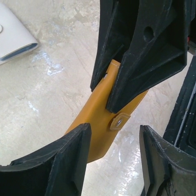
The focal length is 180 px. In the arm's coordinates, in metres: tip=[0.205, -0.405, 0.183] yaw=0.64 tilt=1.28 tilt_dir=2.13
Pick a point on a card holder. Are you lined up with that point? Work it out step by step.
Card holder: pixel (97, 118)
Going straight down, the gripper lands at: (106, 136)
Gap right in the image ≈ -0.014 m
Gap up in the image ≈ 0.009 m
Image right, in the arm's axes = (cos(yaw), sin(yaw)) = (cos(0.64), sin(0.64)) = (0.802, 0.597)
Image up, in the arm's axes = (-sin(yaw), cos(yaw)) = (-0.597, 0.802)
Move = gap right · image right + gap up · image up = -0.014 · (0.802, 0.597) + 0.009 · (-0.597, 0.802) = (-0.017, -0.001) m
New position = tip + move = (0.205, -0.405) + (-0.017, -0.001) = (0.188, -0.406) m
Distance to move = √((-0.017)² + (-0.001)²) = 0.017 m
Lined up (within 0.02 m)? 0.017 < 0.02, so yes
